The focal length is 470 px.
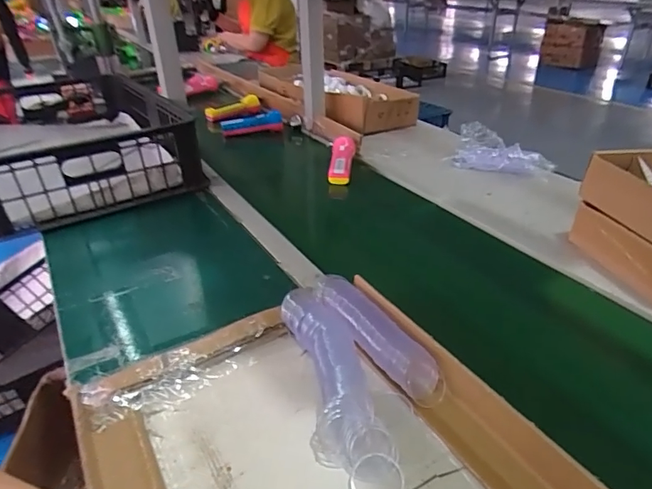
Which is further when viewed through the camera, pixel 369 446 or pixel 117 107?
pixel 117 107

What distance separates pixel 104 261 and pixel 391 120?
83.0 cm

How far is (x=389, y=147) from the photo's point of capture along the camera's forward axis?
3.860ft

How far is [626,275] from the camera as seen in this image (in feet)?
2.131

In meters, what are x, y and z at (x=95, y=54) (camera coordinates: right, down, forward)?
(-0.667, -0.545, 1.414)

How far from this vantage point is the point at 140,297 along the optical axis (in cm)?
66.3

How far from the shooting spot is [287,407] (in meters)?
0.473

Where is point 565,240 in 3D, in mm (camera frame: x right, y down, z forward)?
(402, -7, 768)

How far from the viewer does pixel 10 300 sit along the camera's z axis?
1166 millimetres

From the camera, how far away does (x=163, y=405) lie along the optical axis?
486 millimetres

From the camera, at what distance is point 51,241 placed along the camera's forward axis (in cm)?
79.9

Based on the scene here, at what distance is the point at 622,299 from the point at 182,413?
0.579 meters

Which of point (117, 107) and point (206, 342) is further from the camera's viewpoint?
point (117, 107)

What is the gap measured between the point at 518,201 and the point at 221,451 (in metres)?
0.742

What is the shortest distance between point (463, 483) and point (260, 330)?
0.275 m

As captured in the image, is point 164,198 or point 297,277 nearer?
point 297,277

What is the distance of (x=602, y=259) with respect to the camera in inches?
27.33

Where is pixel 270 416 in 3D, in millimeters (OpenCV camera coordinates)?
(-56, 175, 467)

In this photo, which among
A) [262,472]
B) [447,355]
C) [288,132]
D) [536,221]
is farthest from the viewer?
[288,132]

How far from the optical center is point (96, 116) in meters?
1.395

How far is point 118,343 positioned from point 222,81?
1448mm

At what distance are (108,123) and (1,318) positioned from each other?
1.923 ft

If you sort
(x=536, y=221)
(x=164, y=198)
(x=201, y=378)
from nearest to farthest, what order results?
(x=201, y=378) → (x=536, y=221) → (x=164, y=198)
